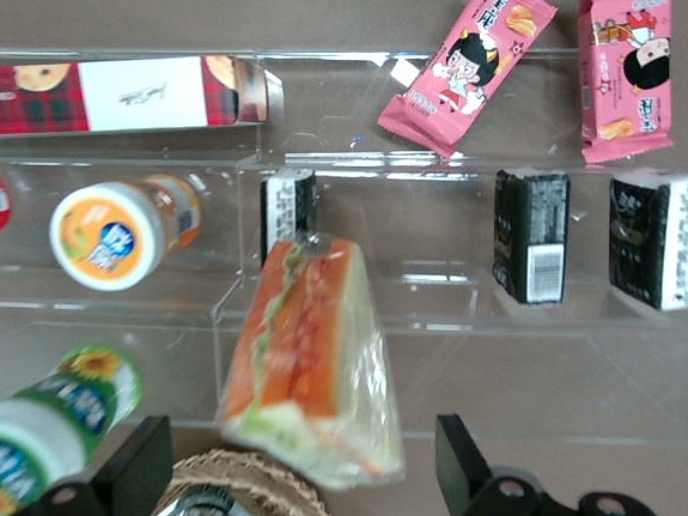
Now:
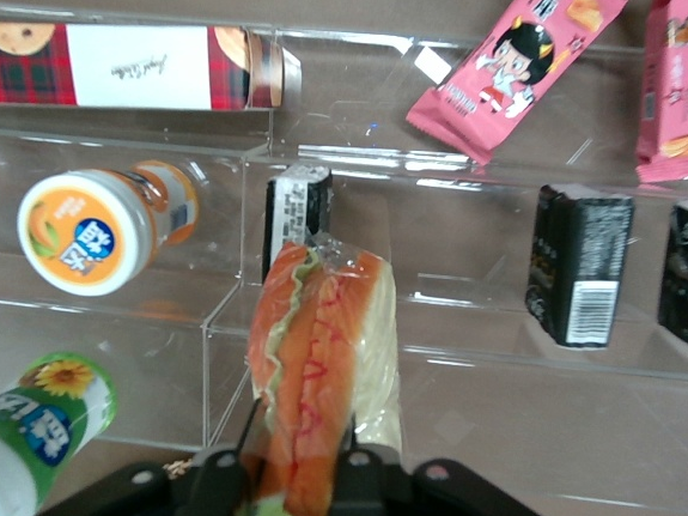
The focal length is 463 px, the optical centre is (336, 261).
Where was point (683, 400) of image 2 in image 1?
[634, 346]
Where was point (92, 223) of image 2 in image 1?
[115, 226]
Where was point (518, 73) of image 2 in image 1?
[470, 77]
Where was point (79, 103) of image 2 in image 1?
[91, 129]
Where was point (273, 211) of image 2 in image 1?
[266, 207]
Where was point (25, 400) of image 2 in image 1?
[66, 382]
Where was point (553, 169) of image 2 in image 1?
[510, 158]
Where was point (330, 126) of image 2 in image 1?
[312, 135]
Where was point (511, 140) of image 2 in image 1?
[472, 135]
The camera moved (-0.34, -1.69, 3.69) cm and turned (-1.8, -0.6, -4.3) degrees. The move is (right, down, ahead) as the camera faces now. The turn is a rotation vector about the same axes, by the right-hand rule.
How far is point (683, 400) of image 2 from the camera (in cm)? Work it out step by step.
In image 1: (634, 346)
Lens distortion: small
Without the rotation = (634, 346) rotated by (1.8, 0.6, 4.3) degrees = (632, 354)
Parallax in x = 632 − 683 = -51 px
Pixels from centre = 632 − 336 = 296 px
Depth = (focal length × move right − pixels from centre × move ahead) / parallax = (463 × (-0.34) − 296 × 3.69) / (-51) = (-157.42 − 1092.24) / (-51) = -1249.66 / (-51) = 24.5 cm
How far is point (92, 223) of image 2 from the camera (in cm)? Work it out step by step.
In image 1: (115, 226)
Lens distortion: small
Without the rotation = (115, 226) rotated by (1.8, 0.6, 4.3) degrees = (124, 195)
Parallax in x = 124 − 92 = 32 px
Pixels from centre = 124 − 336 = -212 px
Depth = (focal length × move right − pixels from centre × move ahead) / parallax = (463 × (-0.34) − (-212) × 3.69) / 32 = (-157.42 − (-782.28)) / 32 = 624.86 / 32 = 19.5 cm
